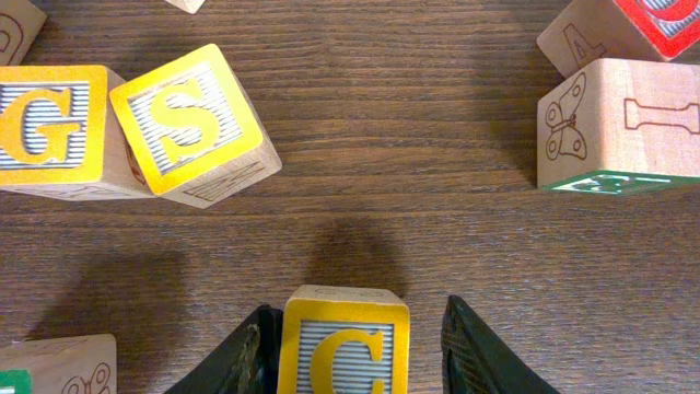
1. How far away from the viewer does point <544, 123> sit, in centimeters? No need to be exact.
As far as I can tell, point <544, 123> is 12 cm from the camera.
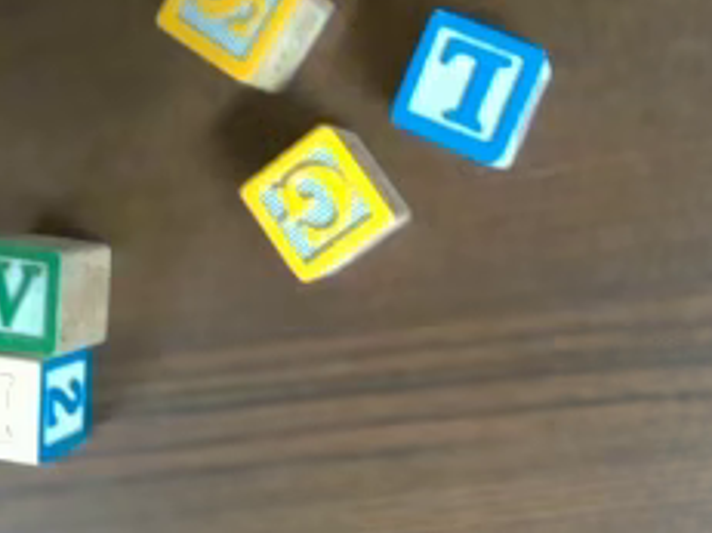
2. How far away from the viewer does point <707, 266> sit, in centimeters? No need to be exact.
As far as I can tell, point <707, 266> is 27 cm from the camera.
